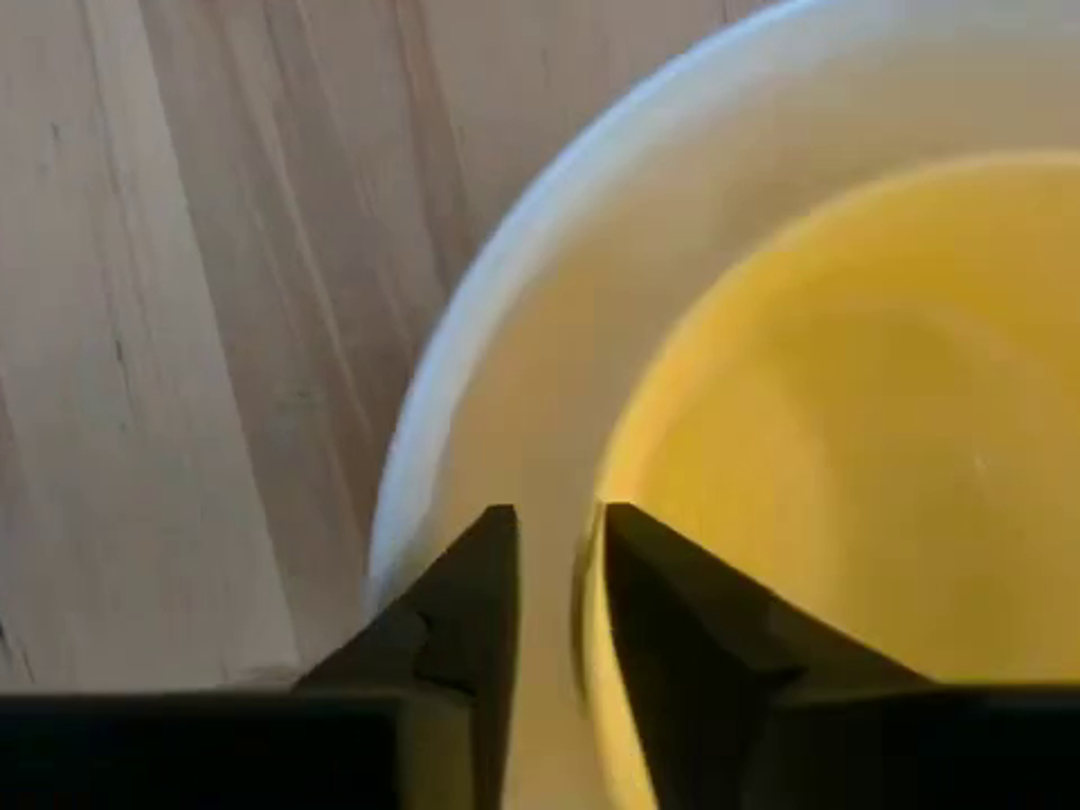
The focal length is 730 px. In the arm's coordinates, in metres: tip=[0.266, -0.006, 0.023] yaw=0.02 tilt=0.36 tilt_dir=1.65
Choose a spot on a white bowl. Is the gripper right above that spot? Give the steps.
White bowl: at (509, 385)
Spot straight below the gripper: (573, 535)
Gap right in the image ≈ -0.009 m
Gap up in the image ≈ 0.021 m
Image right, in the arm's axes = (cos(yaw), sin(yaw)) = (cos(0.02), sin(0.02)) = (1.000, 0.020)
Image up, in the arm's axes = (-sin(yaw), cos(yaw)) = (-0.020, 1.000)
Move = gap right × image right + gap up × image up = -0.009 × (1.000, 0.020) + 0.021 × (-0.020, 1.000) = (-0.009, 0.021) m
Goal = tip + move = (0.266, -0.006) + (-0.009, 0.021) = (0.257, 0.015) m
Length of the move = √((-0.009)² + 0.021²) = 0.023 m
Lined up (within 0.02 m)? 0.023 ≥ 0.02, so no
